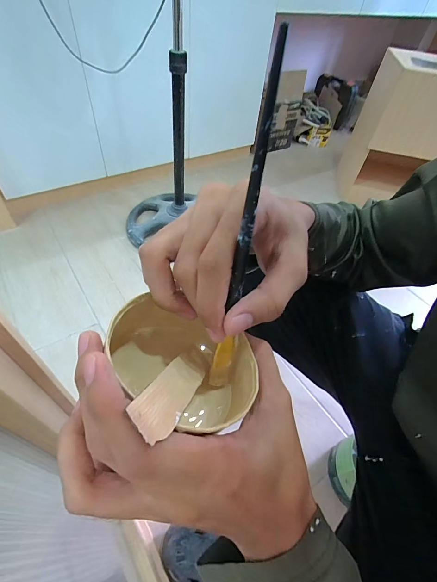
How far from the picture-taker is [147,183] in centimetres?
127.7

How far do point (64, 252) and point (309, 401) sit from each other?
911 mm

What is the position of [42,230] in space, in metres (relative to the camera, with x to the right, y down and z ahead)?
(-0.633, -0.218, 1.054)

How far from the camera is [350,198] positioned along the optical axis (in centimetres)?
136.4

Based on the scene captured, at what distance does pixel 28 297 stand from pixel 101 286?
0.20m

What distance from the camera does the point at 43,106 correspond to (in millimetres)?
963

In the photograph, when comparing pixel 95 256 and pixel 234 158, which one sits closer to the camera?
pixel 95 256

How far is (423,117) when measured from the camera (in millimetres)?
1005

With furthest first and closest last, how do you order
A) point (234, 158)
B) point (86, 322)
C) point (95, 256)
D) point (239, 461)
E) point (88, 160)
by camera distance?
point (234, 158) → point (88, 160) → point (95, 256) → point (86, 322) → point (239, 461)

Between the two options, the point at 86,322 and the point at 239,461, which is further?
the point at 86,322

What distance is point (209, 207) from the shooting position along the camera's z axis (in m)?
0.16

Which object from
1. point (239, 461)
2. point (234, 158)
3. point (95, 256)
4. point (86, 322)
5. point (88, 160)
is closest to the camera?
point (239, 461)

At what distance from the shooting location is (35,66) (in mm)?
845

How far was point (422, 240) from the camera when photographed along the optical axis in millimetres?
293

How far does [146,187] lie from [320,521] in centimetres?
130.8

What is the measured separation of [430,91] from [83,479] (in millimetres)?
1316

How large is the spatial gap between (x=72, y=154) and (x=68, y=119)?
151mm

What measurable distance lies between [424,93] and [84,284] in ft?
4.12

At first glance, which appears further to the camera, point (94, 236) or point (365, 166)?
point (365, 166)

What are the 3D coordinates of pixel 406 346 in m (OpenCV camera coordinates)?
(0.287, 0.085, 0.448)

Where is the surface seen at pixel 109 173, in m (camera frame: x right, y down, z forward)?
(-0.464, -0.499, 1.241)

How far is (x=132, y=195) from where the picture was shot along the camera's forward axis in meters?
1.26

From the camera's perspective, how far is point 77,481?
0.428 ft
